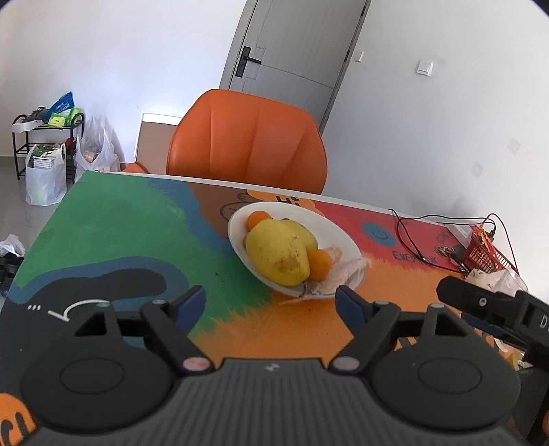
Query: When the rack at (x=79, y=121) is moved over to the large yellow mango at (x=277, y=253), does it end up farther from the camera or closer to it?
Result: Closer
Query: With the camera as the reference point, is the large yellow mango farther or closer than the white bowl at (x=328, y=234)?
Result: Closer
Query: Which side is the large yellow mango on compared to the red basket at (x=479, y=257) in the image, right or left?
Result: Left
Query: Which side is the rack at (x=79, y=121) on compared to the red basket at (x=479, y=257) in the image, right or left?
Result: Left
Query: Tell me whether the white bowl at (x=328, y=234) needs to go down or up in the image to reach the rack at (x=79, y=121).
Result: Up
